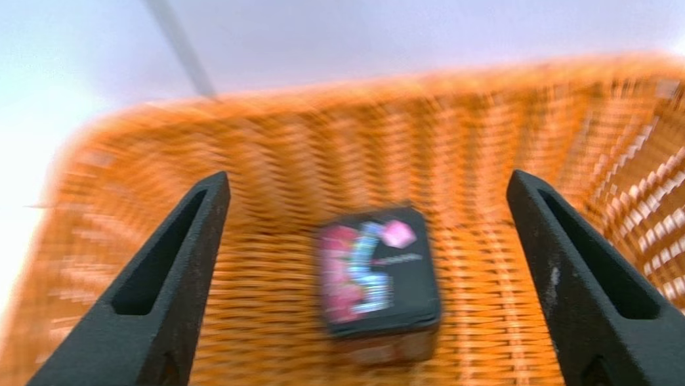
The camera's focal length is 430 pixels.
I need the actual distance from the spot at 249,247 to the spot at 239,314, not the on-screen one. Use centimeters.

~4.0 cm

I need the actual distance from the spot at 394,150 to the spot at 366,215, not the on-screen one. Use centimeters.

~6.8 cm

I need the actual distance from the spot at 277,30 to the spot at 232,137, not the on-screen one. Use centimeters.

~5.9 cm

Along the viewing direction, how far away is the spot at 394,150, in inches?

~8.3 in

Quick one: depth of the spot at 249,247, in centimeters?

~25.0 cm

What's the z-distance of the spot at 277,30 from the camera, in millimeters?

~181 mm

